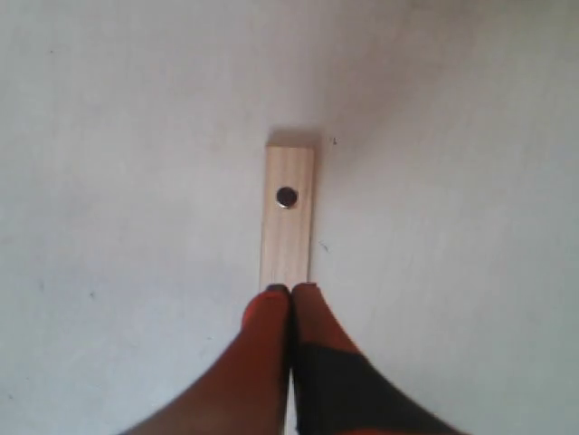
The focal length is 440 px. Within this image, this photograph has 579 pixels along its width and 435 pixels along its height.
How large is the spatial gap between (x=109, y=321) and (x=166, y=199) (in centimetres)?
5.2

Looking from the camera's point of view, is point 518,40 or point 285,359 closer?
point 285,359

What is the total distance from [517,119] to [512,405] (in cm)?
11.1

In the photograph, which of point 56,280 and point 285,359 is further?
point 56,280

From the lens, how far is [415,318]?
17.2cm

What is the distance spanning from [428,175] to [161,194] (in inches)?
3.88

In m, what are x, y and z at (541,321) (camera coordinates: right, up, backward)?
(0.097, -0.047, -0.172)

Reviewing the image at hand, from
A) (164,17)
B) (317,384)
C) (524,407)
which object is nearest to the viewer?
(317,384)

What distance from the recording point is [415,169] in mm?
164

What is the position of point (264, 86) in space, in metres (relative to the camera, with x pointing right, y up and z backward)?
(-0.008, 0.040, -0.159)

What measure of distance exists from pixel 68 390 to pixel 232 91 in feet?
0.431

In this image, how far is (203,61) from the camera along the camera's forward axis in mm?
158

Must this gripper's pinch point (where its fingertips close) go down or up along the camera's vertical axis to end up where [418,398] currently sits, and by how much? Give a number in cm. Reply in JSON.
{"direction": "down", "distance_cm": 4.7}

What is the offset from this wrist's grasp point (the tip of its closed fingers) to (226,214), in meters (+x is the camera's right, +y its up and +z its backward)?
(-0.025, 0.026, -0.046)

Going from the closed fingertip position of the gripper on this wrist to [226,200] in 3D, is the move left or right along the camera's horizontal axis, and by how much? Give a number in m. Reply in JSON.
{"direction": "left", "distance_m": 0.024}

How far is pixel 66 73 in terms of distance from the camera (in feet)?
0.520

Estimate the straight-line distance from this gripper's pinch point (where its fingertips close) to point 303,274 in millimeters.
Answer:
49

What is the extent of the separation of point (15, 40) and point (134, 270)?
3.58 inches

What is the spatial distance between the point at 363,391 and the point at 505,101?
0.128m

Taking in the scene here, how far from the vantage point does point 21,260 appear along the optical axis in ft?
0.550

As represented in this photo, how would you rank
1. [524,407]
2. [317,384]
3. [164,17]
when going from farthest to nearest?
[524,407]
[164,17]
[317,384]

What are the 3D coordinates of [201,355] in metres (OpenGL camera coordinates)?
(-0.034, -0.061, -0.173)

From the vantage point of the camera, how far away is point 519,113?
161mm

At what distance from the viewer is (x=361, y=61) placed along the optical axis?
0.519ft

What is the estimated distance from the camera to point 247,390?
7.0cm

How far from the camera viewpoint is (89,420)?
177 mm

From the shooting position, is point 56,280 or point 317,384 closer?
point 317,384
